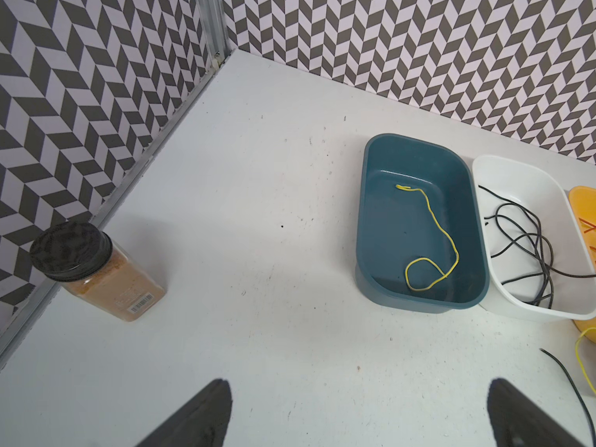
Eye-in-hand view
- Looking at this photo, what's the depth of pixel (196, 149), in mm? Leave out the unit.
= 458
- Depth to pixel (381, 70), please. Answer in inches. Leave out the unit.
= 21
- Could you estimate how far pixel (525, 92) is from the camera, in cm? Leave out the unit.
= 47
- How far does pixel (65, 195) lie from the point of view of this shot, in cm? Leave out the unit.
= 39
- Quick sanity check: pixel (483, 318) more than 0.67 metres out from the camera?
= no
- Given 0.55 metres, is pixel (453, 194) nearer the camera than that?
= yes
